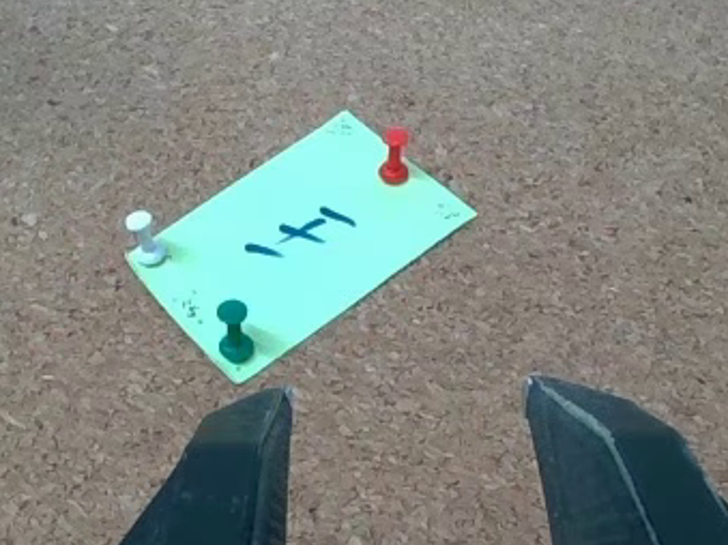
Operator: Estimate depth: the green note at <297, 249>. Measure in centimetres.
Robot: I'd say 20.6cm.
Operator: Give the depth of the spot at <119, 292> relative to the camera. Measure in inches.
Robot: It's roughly 7.9in from the lens.
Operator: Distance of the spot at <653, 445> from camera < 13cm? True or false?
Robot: True.
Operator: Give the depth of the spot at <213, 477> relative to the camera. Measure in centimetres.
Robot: 7.3cm from the camera.
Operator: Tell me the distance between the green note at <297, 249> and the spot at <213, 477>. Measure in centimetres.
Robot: Close to 13.5cm.
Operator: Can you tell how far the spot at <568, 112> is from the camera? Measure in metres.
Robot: I'd estimate 0.233m.
